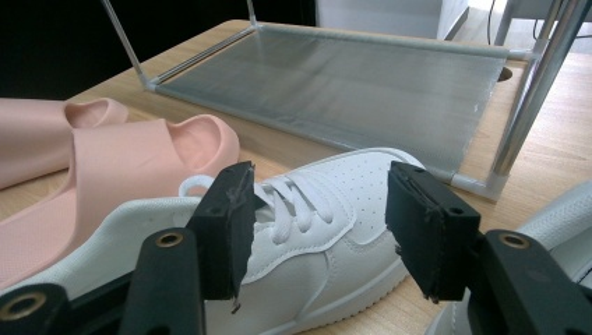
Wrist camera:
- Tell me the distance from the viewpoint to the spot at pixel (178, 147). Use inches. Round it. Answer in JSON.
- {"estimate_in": 12}
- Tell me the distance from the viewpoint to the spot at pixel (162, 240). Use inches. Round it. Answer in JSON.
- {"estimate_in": 3}
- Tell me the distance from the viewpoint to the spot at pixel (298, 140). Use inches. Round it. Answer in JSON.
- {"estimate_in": 13}
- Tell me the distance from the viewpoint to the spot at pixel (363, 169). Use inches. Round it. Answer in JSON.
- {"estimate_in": 8}
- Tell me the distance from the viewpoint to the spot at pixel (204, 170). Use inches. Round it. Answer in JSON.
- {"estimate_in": 10}
